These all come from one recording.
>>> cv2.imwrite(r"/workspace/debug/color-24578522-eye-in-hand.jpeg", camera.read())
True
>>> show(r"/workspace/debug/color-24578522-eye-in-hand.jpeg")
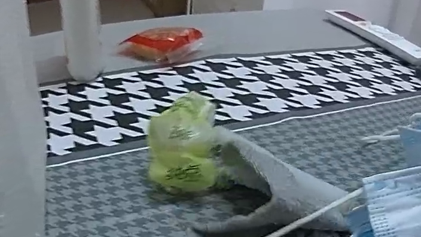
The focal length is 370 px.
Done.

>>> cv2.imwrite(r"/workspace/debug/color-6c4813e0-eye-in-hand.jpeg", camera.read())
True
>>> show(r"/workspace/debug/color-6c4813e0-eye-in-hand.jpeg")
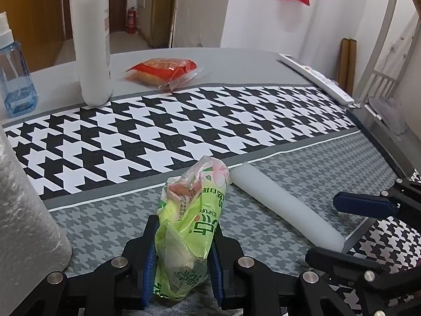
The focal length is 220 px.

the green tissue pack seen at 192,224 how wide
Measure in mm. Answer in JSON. {"estimate_mm": 26}
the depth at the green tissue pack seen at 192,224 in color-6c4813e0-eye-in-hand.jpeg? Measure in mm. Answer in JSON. {"estimate_mm": 93}
